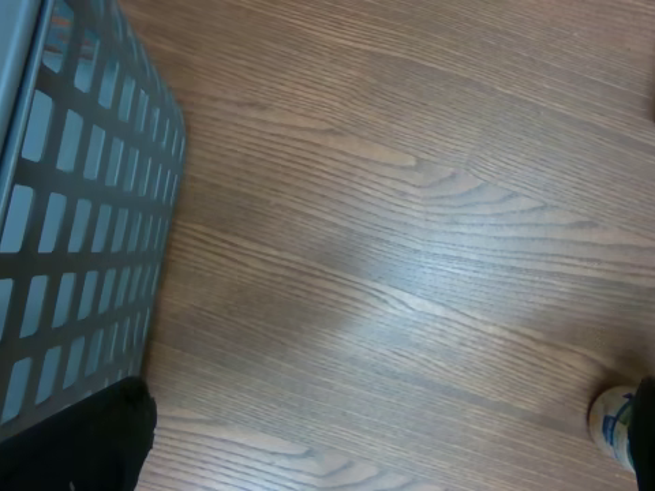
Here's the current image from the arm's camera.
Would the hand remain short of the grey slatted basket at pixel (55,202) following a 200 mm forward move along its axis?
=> no
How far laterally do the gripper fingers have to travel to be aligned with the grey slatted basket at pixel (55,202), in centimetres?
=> 12.9 to the left
